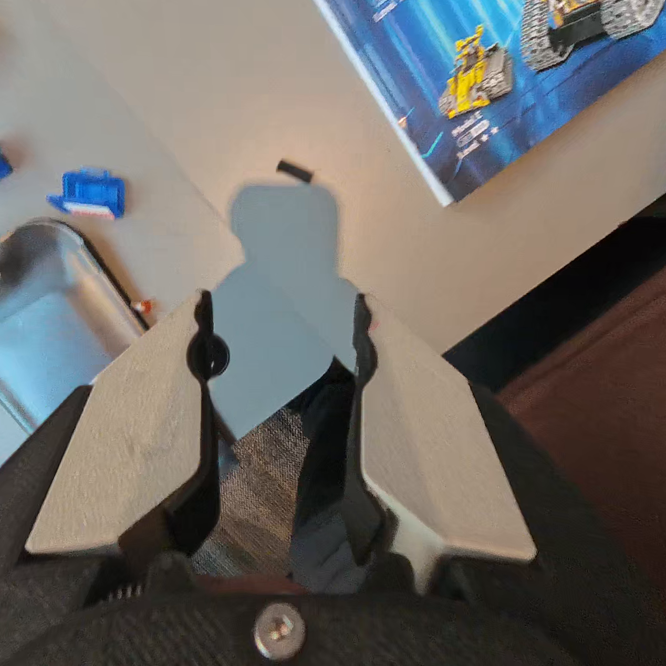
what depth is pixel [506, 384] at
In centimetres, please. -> 24.2
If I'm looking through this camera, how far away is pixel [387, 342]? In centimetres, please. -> 10.8
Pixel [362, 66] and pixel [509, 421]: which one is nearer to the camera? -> pixel [509, 421]
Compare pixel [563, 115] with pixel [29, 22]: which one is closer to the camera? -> pixel [563, 115]
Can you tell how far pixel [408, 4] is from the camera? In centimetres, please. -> 16.9
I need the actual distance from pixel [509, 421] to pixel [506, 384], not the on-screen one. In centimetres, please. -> 16.5
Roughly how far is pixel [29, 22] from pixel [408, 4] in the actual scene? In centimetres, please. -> 20.9
